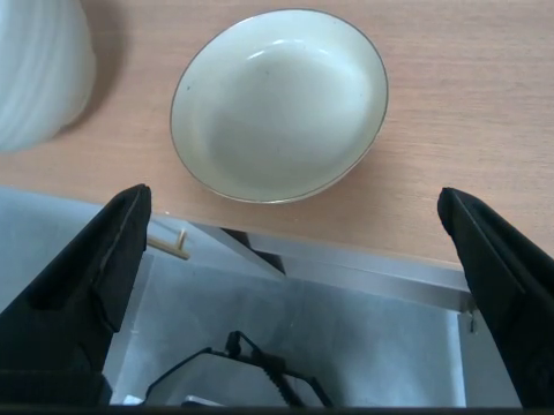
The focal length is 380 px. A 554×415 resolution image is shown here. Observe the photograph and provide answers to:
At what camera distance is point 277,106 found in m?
0.280

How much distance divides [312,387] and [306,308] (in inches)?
9.29

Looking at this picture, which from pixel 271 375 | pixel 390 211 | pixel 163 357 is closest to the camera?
pixel 390 211

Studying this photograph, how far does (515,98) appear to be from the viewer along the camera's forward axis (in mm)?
249

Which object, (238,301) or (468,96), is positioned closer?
(468,96)

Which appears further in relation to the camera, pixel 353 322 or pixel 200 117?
pixel 353 322

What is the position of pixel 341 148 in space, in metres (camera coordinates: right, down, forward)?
(0.044, -0.041, 0.259)

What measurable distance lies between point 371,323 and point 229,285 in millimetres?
385

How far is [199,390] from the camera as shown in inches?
29.40

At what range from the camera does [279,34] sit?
0.280m

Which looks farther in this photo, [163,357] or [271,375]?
[163,357]

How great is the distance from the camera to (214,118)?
28.6cm

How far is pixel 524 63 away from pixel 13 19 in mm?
318

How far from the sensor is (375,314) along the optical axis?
0.942 meters

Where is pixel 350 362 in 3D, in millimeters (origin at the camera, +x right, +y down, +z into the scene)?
(178, 377, 926)

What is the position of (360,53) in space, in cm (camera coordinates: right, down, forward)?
(5.7, -10.5, 25.7)

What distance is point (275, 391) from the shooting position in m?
0.742

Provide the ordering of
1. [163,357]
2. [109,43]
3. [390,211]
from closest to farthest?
[390,211] → [109,43] → [163,357]

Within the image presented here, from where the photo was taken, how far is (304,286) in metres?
0.999

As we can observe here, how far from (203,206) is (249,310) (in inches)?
31.58

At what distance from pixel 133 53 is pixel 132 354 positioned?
96.3 centimetres

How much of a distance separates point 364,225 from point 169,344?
0.955 m

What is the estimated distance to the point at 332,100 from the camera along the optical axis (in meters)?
0.271
